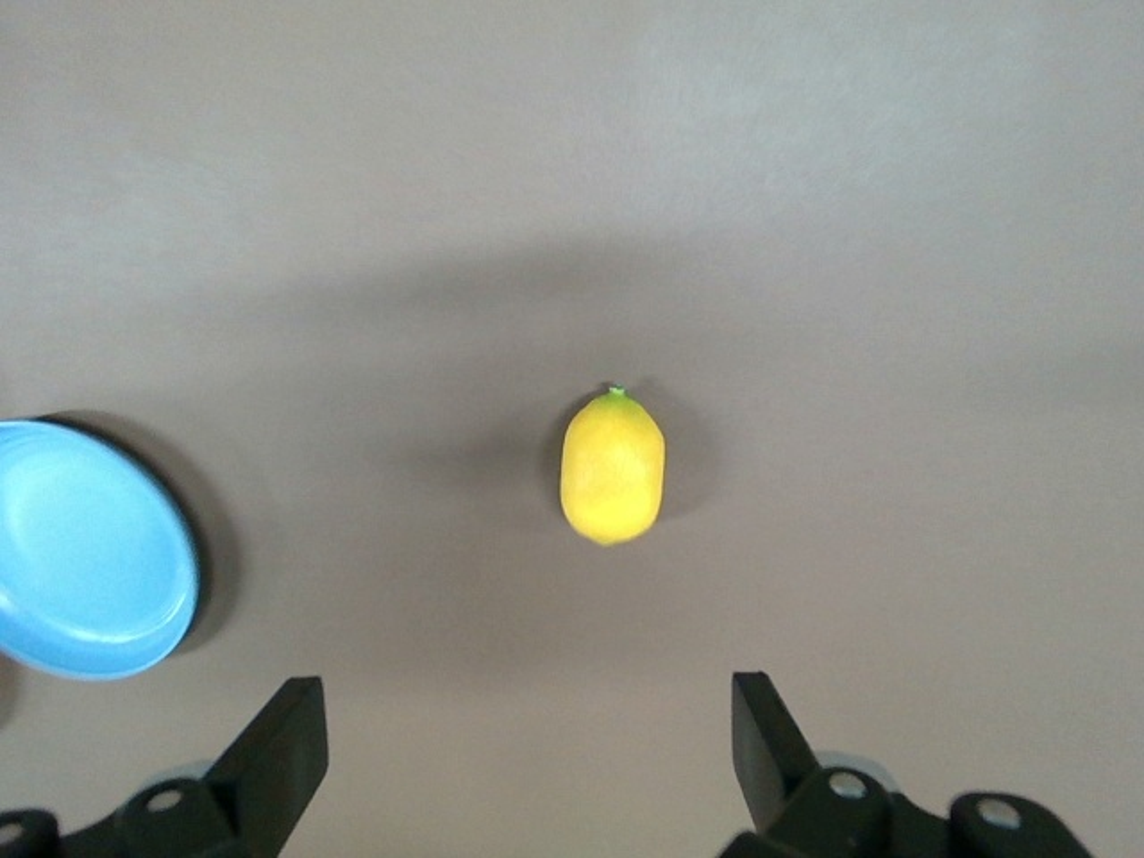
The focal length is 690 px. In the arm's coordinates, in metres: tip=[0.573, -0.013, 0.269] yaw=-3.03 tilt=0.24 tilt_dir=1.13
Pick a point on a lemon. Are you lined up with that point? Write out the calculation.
Lemon: pixel (614, 442)
Where the gripper would land: (605, 405)
Error right in the image ≈ 0.006 m
Error up in the image ≈ -0.016 m
Image right, in the arm's axes = (cos(yaw), sin(yaw)) = (cos(-3.03), sin(-3.03)) = (-0.994, -0.111)
Image up, in the arm's axes = (-sin(yaw), cos(yaw)) = (0.111, -0.994)
Move = error right · image right + error up · image up = 0.006 · (-0.994, -0.111) + (-0.016) · (0.111, -0.994) = (-0.008, 0.015) m
Goal = tip + move = (0.573, -0.013) + (-0.008, 0.015) = (0.565, 0.002) m
Length of the move = √((-0.008)² + 0.015²) = 0.017 m
Lined up (within 0.02 m)? 0.017 < 0.02, so yes
